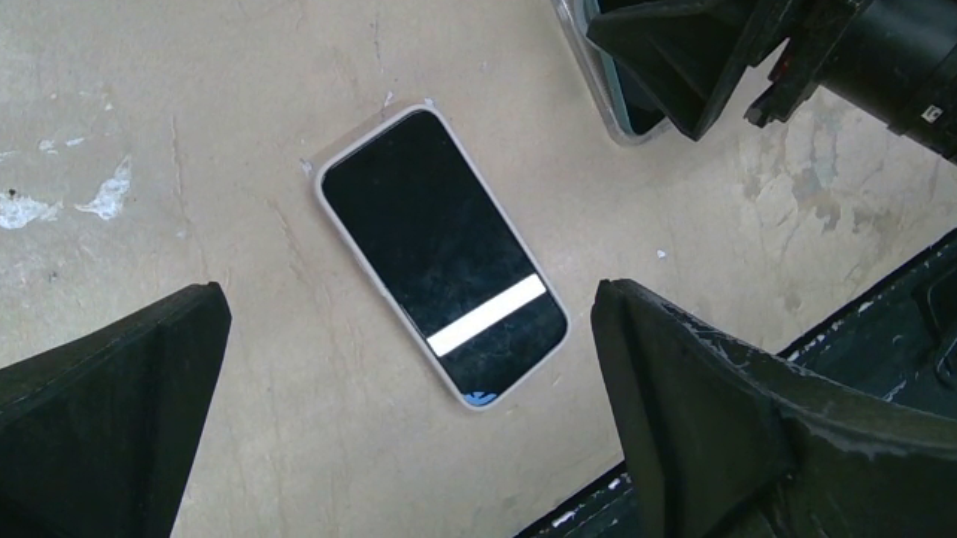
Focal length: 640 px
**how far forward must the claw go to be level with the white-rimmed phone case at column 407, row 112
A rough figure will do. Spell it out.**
One hundred fifty-eight millimetres.

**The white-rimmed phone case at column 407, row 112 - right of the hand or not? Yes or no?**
No.

